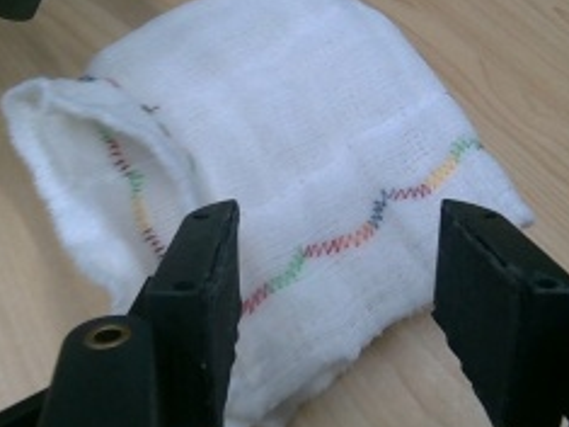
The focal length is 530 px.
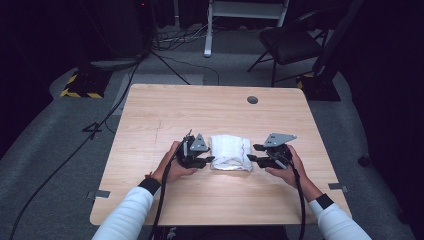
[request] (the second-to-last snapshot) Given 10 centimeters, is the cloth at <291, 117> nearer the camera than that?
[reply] no
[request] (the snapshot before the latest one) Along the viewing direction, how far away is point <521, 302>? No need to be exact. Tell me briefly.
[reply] About 7 centimeters from the camera.
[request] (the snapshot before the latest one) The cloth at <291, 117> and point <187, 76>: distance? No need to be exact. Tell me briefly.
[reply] Approximately 4 centimeters.
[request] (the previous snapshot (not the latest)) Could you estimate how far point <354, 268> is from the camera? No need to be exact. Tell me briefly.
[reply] Close to 16 centimeters.
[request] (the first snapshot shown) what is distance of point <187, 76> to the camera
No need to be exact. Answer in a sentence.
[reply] It's roughly 18 centimeters from the lens.
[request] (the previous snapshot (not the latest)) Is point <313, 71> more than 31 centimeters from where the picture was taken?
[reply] no
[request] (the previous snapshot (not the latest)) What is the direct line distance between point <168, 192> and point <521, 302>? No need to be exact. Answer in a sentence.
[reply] The distance is about 11 centimeters.
